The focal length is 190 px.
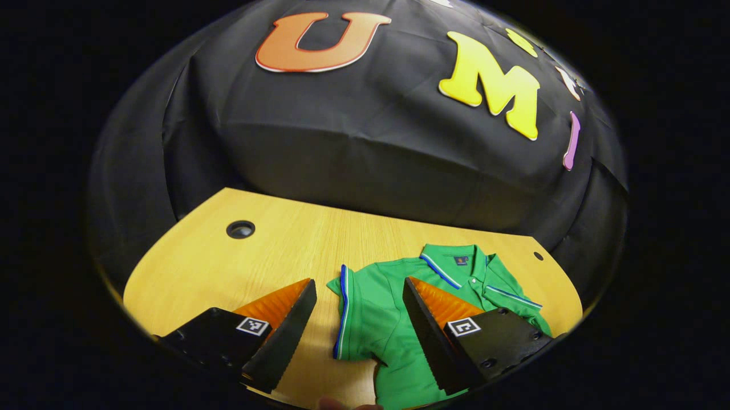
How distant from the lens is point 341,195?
15.16 inches

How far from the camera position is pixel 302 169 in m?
0.348

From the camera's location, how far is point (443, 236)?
386 millimetres

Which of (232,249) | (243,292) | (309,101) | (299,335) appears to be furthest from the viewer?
(309,101)

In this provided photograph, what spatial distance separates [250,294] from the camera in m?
0.161

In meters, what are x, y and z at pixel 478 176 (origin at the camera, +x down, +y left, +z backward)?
(-0.087, -0.271, -0.364)

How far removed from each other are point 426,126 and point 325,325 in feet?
1.317

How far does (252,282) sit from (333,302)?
0.104 metres

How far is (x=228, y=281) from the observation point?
0.533 ft

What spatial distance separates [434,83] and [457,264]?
41.4cm

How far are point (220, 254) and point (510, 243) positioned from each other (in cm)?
67.8

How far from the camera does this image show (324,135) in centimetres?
31.4

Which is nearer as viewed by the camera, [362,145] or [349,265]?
[349,265]

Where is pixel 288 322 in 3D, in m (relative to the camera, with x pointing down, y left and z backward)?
(0.073, 0.042, -0.077)

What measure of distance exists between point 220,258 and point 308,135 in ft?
0.939

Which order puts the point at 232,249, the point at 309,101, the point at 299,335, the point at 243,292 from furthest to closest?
the point at 309,101 → the point at 232,249 → the point at 243,292 → the point at 299,335

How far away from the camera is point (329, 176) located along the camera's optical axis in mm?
361

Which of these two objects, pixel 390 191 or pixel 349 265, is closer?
pixel 349 265

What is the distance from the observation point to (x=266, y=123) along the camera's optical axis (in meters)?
0.290

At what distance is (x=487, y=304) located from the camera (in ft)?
0.666

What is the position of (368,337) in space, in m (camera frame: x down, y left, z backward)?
(0.155, -0.005, -0.147)

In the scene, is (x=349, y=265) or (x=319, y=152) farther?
(x=319, y=152)

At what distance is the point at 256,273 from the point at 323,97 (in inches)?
13.85
